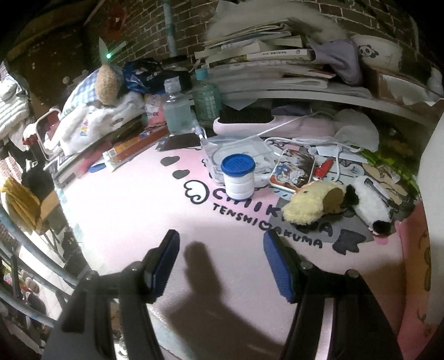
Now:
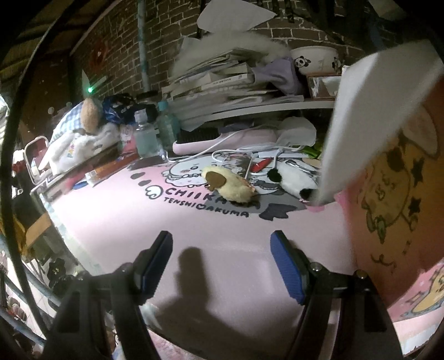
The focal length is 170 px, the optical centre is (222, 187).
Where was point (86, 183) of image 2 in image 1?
[104, 166]
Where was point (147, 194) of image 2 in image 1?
[187, 193]
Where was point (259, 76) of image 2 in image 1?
[319, 56]
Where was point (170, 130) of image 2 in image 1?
[209, 104]
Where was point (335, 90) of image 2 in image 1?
[405, 96]
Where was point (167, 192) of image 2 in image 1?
[215, 194]
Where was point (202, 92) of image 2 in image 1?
[249, 62]
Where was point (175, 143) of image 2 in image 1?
[216, 121]
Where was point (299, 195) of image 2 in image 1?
[372, 225]
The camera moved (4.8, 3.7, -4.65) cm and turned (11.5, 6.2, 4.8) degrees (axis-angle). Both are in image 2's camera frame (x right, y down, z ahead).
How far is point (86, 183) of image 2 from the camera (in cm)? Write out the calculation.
In image 1: (104, 166)
Lens distortion: too large to triangulate
Estimated depth ~ 27.7 cm
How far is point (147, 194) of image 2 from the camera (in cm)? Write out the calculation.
In image 1: (187, 193)
Lens distortion: too large to triangulate
Estimated depth ~ 21.6 cm
